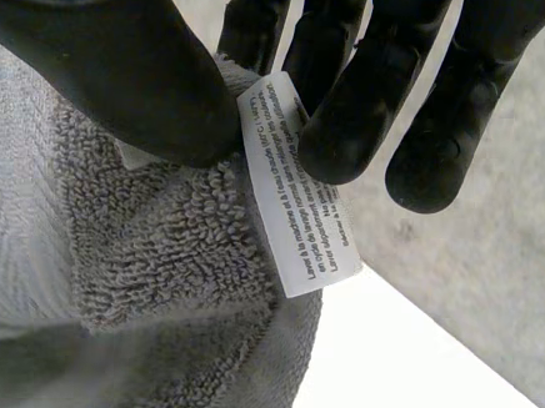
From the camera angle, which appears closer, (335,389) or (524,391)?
(335,389)

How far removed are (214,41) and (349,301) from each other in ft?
1.434

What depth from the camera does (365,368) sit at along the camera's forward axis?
480 mm

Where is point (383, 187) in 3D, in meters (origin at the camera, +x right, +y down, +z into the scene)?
(0.146, -0.021, 0.652)

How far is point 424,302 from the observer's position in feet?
2.118

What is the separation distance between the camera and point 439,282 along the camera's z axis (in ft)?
2.075

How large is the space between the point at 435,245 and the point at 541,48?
0.837 feet

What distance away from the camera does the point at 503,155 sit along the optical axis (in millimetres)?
573

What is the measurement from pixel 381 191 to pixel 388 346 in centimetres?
20.9

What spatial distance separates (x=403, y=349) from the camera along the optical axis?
543 millimetres

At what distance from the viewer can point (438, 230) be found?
624mm

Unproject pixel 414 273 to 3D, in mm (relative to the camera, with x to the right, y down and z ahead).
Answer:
(186, 92, 647)

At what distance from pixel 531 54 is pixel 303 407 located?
44.6 cm

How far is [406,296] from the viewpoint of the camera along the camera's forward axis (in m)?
0.656

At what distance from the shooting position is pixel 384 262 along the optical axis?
0.666 meters

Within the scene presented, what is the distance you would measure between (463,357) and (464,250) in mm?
132

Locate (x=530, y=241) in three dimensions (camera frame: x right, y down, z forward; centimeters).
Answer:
(30.0, 4.4, 57.2)

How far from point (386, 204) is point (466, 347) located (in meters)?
0.210

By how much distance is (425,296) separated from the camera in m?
0.644
